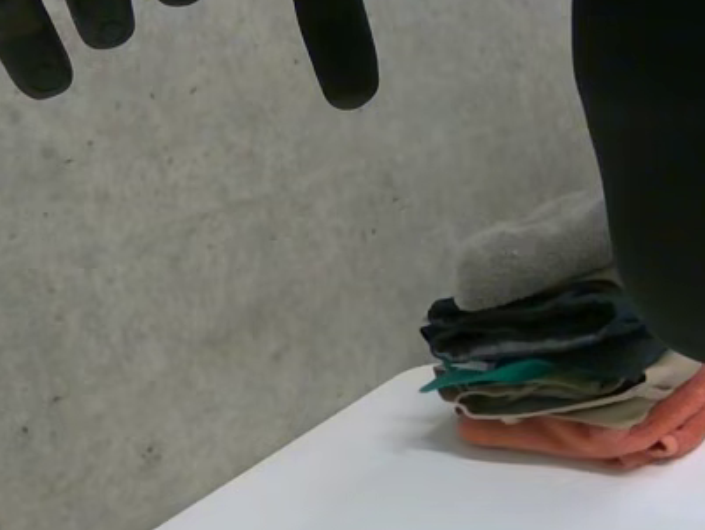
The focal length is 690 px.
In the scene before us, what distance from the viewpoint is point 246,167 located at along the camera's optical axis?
0.85 meters

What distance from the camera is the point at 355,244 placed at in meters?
0.98

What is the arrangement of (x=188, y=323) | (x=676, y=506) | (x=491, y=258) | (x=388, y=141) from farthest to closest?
1. (x=388, y=141)
2. (x=188, y=323)
3. (x=491, y=258)
4. (x=676, y=506)

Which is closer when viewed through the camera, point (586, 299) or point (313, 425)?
point (586, 299)

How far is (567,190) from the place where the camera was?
4.782ft

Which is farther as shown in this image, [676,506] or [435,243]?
[435,243]

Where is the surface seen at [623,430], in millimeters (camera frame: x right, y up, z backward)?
(214, -131, -562)

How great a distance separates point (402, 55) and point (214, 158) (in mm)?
429

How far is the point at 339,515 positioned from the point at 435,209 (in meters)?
0.60

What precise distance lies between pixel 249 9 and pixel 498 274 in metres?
0.50

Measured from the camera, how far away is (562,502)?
558 mm

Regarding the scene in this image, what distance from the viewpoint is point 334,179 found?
0.96 metres

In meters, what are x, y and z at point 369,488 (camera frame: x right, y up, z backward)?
(0.015, -0.215, -0.671)

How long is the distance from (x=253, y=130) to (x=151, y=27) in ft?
0.57

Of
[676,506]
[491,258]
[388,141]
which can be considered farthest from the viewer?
[388,141]

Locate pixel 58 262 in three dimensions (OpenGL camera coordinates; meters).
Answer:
(-0.291, 0.003, -0.664)

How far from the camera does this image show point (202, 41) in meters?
0.81

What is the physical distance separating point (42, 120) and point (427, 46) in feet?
2.24

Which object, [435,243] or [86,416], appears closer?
[86,416]

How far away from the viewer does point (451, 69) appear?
3.904 feet

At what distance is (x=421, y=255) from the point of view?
108.1 centimetres

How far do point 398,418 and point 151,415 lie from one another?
293mm

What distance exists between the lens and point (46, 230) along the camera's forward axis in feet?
2.16
